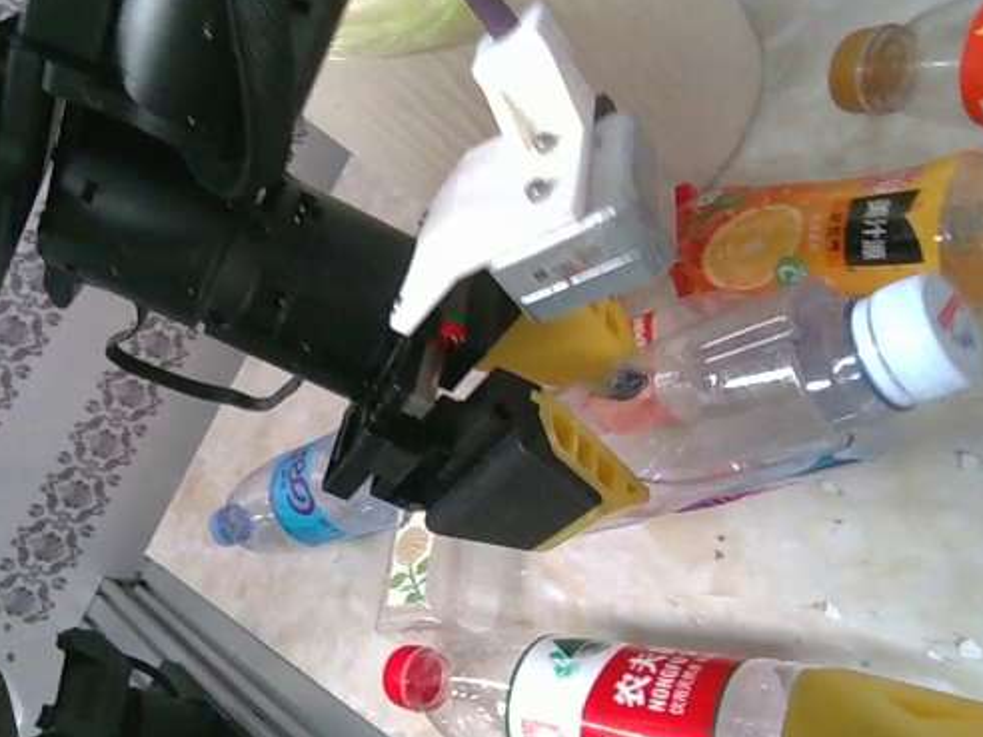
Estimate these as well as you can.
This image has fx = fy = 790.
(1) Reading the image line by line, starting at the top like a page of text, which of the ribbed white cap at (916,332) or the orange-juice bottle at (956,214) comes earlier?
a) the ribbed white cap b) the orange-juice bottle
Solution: b)
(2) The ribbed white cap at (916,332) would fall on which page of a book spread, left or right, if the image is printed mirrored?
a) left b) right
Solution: a)
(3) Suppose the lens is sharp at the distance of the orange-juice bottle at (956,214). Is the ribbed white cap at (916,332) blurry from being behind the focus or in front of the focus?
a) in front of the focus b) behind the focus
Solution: a)
